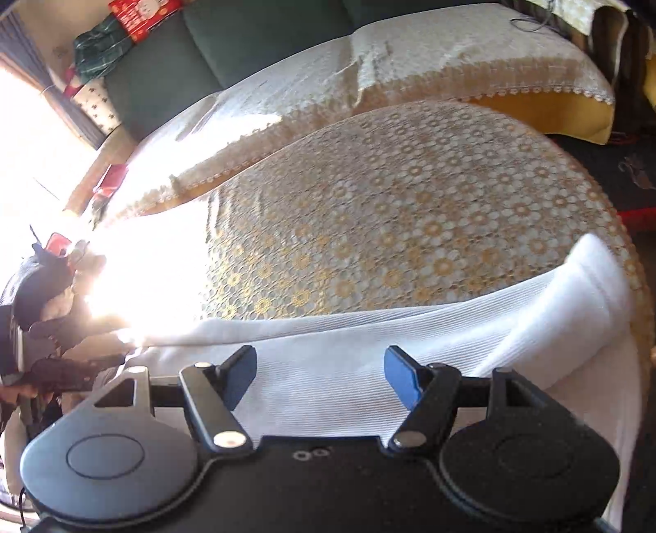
What's the depth of the spot at pixel (x=511, y=235) in this frame? I need it in cm. Roughly is fine. Number only. Answer: 24
What's the depth of the spot at pixel (x=308, y=209) in this frame? I need it in cm. Roughly is fine. Number only. Answer: 37
What's the depth of the spot at pixel (x=174, y=185) in this frame? I need it in cm. Roughly is fine. Number only. Answer: 86
What's the depth of the spot at pixel (x=89, y=344) in this frame? I need it in cm. Roughly is fine. Number only. Answer: 42
